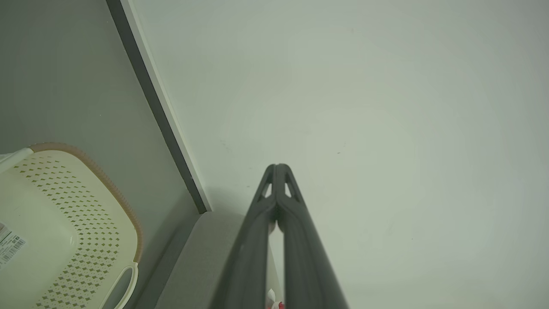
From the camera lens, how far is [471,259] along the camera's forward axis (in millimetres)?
867

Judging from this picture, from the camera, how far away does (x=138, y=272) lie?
0.60 metres

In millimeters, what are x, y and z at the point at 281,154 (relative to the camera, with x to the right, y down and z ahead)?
(16, -34, 721)

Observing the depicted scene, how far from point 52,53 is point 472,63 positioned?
39.12 inches

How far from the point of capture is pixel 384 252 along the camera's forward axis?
906mm

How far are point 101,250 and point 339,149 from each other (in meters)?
0.69

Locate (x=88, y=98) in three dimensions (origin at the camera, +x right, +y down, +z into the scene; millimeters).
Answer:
(-464, -162, 487)

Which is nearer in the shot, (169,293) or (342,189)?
(169,293)

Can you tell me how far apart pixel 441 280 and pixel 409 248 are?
309 millimetres

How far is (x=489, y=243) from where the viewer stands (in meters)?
0.80

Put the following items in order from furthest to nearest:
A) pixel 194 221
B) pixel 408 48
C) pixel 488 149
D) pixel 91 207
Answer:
pixel 194 221
pixel 488 149
pixel 408 48
pixel 91 207

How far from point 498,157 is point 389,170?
326 millimetres

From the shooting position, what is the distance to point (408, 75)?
1.811 feet

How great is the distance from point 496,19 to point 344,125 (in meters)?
0.43

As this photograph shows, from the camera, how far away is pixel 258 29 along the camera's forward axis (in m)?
0.53

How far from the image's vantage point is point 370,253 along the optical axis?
0.92m

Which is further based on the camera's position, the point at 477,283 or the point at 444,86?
the point at 477,283

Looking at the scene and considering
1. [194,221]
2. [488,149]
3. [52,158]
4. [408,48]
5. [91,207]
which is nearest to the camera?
[52,158]

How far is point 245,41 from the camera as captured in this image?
54.2cm

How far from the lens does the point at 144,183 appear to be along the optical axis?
65.9 centimetres

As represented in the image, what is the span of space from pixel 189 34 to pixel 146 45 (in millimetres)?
136

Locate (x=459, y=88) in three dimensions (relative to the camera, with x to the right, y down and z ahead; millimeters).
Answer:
(500, -209, 553)

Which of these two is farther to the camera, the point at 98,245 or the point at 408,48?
the point at 408,48
